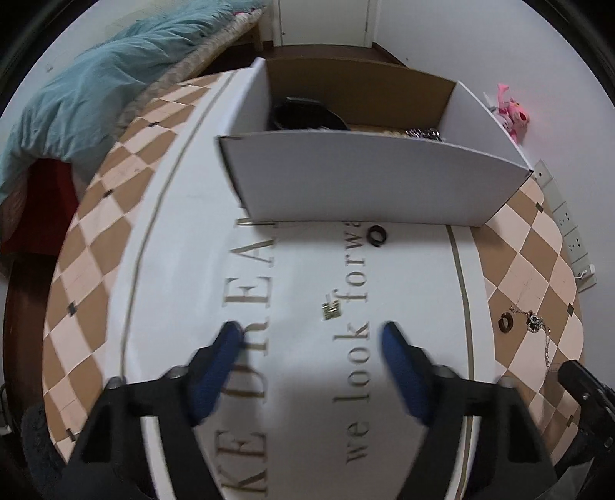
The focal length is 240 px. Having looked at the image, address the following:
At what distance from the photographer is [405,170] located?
105 millimetres

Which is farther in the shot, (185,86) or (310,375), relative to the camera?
(185,86)

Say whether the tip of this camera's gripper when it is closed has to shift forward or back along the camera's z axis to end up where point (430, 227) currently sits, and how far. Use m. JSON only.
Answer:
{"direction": "forward", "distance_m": 0.019}

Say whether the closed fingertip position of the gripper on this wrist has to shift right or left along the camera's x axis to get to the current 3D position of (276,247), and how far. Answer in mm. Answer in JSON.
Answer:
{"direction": "left", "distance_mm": 19}

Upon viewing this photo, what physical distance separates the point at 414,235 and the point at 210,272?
0.135 metres

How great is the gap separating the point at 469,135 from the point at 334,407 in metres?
0.221

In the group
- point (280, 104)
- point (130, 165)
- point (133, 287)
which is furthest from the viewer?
point (130, 165)

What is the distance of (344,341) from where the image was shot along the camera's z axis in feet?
0.396

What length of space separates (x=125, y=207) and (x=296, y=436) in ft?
0.723

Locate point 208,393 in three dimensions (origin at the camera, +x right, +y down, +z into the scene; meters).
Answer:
(-0.036, 0.047, 0.069)

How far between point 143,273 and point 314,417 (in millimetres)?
143

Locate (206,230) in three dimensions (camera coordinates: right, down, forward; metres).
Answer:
(-0.069, -0.020, 0.149)

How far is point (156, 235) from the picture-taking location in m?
0.148

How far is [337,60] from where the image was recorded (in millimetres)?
137

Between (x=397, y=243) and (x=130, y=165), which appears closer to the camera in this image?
(x=397, y=243)

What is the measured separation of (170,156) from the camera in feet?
0.607

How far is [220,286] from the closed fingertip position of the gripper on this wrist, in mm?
56

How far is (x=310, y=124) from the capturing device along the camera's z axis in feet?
0.597

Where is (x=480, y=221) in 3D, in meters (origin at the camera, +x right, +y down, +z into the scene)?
(0.130, -0.030, 0.143)

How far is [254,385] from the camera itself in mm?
111

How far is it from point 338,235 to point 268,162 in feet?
0.215

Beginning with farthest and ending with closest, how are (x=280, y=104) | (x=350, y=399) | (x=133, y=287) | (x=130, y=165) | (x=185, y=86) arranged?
(x=185, y=86) > (x=130, y=165) > (x=280, y=104) > (x=133, y=287) > (x=350, y=399)

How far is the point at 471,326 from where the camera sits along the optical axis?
0.121m

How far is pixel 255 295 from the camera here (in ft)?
0.430

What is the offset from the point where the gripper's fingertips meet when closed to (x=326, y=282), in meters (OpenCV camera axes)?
(0.010, -0.023, 0.004)

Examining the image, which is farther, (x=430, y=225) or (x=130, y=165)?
(x=130, y=165)

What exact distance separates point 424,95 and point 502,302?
187 millimetres
